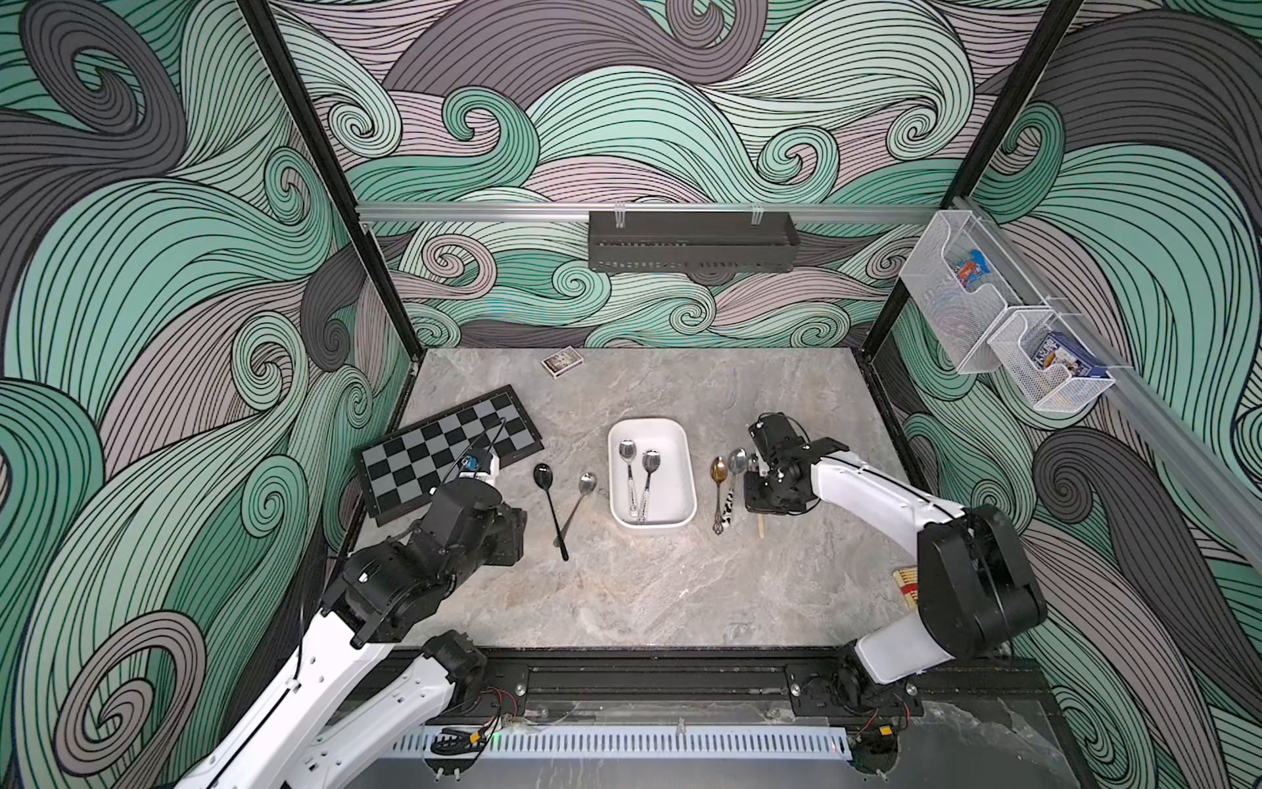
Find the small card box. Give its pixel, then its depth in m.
(560, 362), 1.191 m
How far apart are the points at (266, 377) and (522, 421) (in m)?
0.460
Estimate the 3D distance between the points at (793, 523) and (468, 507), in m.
0.678
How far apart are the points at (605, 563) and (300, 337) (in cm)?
67.7
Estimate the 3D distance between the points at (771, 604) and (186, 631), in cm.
85.7
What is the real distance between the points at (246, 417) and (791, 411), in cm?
103.8
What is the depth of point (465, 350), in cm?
126.4
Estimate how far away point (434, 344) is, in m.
1.269
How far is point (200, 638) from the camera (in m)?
0.636
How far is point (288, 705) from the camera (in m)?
0.403
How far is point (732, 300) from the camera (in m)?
1.172
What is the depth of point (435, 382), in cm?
117.3
